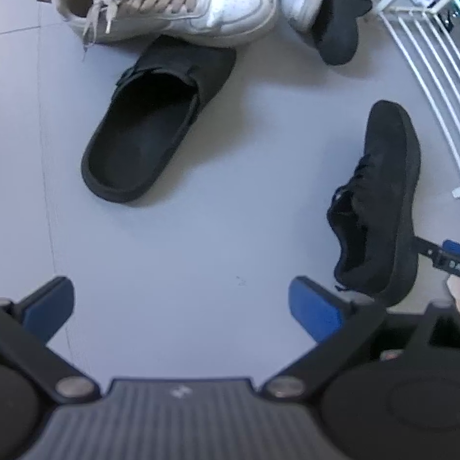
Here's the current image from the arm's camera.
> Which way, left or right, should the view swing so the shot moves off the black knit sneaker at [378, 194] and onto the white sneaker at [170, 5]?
left
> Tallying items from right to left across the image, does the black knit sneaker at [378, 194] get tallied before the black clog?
yes
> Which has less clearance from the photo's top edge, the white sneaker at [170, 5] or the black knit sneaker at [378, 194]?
the white sneaker
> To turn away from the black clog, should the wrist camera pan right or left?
right
